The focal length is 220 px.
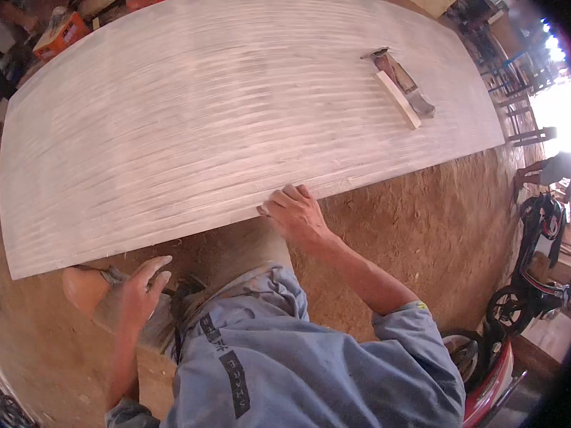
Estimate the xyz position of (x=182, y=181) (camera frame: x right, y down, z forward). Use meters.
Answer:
(-0.204, -0.066, 0.398)

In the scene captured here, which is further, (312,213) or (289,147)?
(289,147)

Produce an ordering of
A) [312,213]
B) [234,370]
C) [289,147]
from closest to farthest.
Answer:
1. [234,370]
2. [312,213]
3. [289,147]

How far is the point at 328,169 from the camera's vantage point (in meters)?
0.459

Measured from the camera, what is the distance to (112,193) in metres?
0.355

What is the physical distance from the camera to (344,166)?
1.529 feet

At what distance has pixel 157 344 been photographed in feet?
1.232

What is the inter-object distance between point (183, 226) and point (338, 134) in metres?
0.389

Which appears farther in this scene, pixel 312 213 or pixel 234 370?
pixel 312 213

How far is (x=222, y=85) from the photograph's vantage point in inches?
16.20

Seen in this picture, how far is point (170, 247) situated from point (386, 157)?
0.721m

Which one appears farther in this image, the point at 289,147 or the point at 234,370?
the point at 289,147

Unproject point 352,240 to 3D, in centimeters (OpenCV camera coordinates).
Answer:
(26.5, 10.6, 83.7)

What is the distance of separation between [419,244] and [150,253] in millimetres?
1168

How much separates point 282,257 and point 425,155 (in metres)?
0.500

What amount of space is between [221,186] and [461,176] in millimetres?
1379

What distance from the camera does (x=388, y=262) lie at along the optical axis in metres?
0.886

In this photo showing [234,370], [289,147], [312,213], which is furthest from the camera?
[289,147]

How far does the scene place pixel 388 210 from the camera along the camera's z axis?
86.5 centimetres

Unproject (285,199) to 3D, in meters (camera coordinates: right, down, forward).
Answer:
(0.000, -0.024, 0.377)

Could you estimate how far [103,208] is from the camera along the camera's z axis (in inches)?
13.80

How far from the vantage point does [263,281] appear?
46.4cm

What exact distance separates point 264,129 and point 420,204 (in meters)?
0.871
